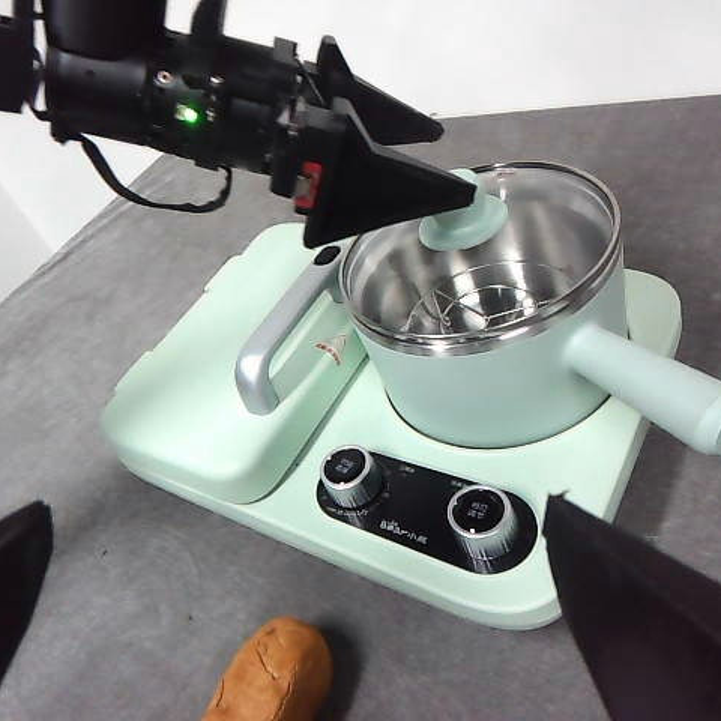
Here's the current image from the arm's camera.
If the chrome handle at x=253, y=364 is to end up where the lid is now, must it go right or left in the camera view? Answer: Right.
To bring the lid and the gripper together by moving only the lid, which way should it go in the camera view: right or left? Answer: Left.
